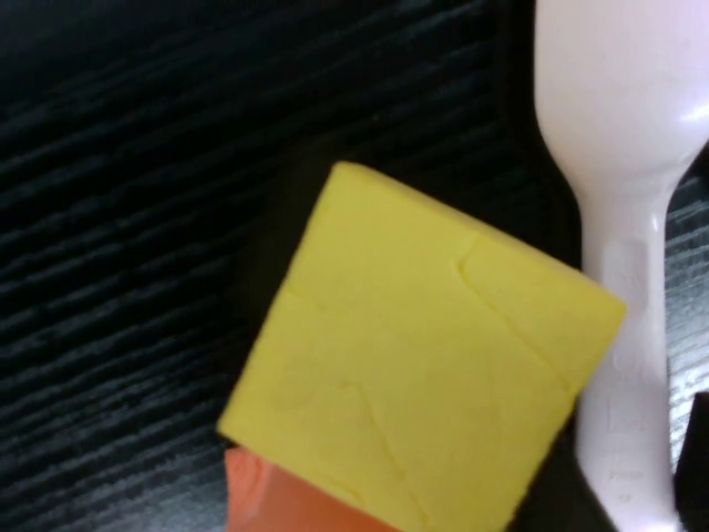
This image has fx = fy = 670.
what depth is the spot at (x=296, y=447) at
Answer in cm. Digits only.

9.9

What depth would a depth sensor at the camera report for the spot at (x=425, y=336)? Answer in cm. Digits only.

9.4

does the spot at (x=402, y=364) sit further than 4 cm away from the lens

Yes.

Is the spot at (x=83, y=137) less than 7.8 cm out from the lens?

No.

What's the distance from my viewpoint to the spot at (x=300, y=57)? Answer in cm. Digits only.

11.0

